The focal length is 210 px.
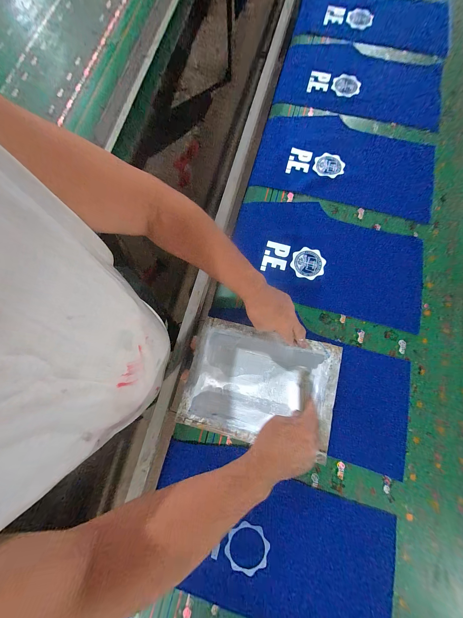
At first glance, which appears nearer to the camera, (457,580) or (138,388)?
(138,388)

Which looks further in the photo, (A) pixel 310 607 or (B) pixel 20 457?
(A) pixel 310 607

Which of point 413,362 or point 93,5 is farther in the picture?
point 93,5

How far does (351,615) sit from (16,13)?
214.3 centimetres

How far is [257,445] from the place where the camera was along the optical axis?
333 millimetres

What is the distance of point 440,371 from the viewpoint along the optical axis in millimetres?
509

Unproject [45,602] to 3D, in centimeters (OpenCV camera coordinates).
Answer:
(-18.7, 29.4, 20.6)

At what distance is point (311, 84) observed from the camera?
71.0 centimetres

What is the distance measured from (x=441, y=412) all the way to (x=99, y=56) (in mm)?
1610

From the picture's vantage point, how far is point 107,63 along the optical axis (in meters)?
0.796

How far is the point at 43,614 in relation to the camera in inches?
7.89

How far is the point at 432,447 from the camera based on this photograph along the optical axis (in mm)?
472

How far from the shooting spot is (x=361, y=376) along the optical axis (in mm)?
512

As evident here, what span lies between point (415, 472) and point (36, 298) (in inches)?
30.05

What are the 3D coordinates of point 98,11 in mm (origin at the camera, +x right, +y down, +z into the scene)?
(-543, -1217, 841)

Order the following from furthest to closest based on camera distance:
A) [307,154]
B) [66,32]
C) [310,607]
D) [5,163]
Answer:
1. [66,32]
2. [307,154]
3. [310,607]
4. [5,163]

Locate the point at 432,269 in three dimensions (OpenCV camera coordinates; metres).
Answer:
(0.561, -0.111, 0.573)

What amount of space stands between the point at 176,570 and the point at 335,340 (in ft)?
1.619

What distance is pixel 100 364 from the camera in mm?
277

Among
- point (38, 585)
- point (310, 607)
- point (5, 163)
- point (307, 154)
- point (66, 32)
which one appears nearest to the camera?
point (5, 163)

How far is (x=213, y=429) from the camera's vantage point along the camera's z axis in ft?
1.446

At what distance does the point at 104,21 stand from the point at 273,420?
154.6cm

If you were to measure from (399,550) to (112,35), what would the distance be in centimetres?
183.6
